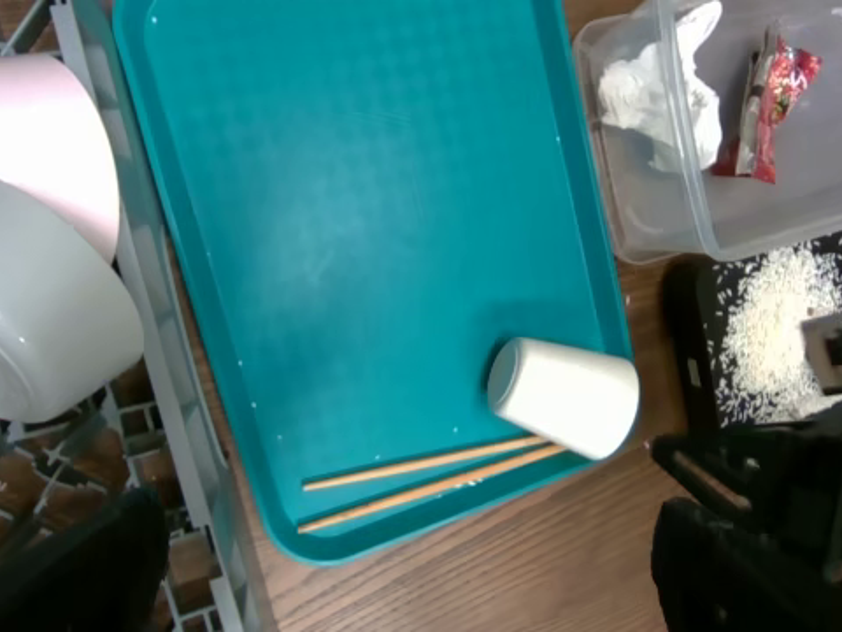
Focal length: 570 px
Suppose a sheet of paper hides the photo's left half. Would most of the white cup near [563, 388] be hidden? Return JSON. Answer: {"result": "no"}
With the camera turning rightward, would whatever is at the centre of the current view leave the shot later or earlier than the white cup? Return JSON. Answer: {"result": "earlier"}
